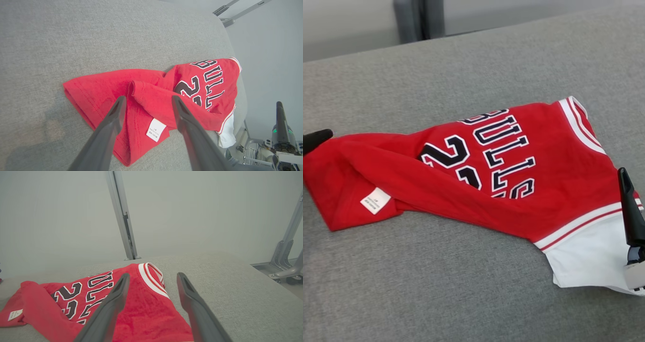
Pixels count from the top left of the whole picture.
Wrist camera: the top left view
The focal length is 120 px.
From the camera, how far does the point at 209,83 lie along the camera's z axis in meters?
0.252

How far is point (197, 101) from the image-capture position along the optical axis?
24.1 cm

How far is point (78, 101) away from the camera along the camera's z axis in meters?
0.136

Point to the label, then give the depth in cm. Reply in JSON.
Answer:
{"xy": [155, 129], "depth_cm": 19.5}

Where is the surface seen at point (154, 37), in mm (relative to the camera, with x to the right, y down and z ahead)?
(8, -119, 258)

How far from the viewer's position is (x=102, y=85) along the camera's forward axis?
0.154 m

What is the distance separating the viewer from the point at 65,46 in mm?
155

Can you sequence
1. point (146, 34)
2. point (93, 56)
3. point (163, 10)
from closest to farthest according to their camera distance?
1. point (93, 56)
2. point (146, 34)
3. point (163, 10)

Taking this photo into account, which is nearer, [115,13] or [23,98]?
[23,98]

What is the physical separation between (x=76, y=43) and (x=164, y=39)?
0.185 m

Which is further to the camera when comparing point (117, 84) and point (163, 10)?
point (163, 10)

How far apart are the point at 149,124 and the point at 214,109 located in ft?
0.654

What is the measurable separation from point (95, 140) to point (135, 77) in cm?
13.3

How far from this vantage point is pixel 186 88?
0.226 meters

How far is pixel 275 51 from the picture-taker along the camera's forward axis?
661 millimetres

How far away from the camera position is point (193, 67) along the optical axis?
9.65 inches

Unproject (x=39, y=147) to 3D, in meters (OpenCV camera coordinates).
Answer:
(-0.122, 0.062, 0.120)

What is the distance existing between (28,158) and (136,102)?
137mm

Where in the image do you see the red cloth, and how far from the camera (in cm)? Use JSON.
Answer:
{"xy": [99, 89], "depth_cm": 15.2}
